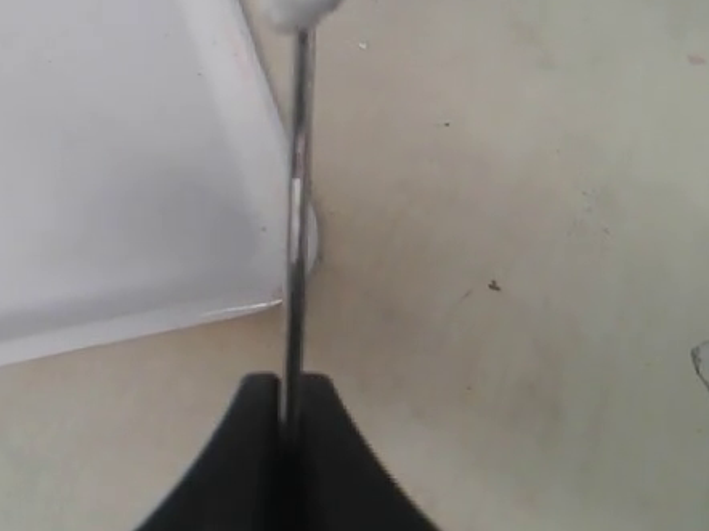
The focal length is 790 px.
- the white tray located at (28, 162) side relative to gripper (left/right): Left.
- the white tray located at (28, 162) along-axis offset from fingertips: 137 millimetres.
